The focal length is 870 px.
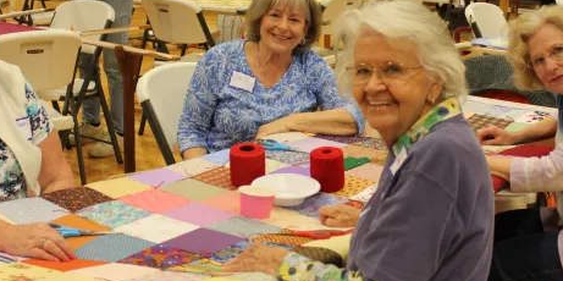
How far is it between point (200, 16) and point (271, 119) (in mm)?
2168

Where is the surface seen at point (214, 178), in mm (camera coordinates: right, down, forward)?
(-176, 100, 2292)

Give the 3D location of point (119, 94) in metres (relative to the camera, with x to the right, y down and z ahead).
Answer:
(-0.94, -0.27, 5.05)

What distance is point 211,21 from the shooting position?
6.69m

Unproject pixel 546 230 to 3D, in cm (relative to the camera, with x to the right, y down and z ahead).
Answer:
(80, 27, 261)

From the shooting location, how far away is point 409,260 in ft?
4.84

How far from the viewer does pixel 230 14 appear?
200 inches

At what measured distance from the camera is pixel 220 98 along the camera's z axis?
303 centimetres

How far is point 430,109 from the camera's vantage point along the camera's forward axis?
163 cm

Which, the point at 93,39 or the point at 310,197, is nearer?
the point at 310,197

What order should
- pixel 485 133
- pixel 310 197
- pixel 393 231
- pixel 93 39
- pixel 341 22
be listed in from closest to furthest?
1. pixel 393 231
2. pixel 341 22
3. pixel 310 197
4. pixel 485 133
5. pixel 93 39

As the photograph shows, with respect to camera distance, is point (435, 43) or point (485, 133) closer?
point (435, 43)

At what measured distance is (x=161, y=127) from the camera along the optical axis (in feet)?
9.70

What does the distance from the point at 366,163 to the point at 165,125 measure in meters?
0.87

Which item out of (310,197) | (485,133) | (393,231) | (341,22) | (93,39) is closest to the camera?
(393,231)

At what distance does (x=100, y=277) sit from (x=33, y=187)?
0.86 metres

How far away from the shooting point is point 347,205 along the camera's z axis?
81.3 inches

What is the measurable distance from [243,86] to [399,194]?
1.58 meters

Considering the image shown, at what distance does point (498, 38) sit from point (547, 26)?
2.01 meters

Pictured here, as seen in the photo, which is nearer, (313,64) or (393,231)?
(393,231)

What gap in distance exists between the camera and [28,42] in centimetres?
370

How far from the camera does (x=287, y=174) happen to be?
226 cm

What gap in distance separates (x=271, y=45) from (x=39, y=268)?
1.52 m
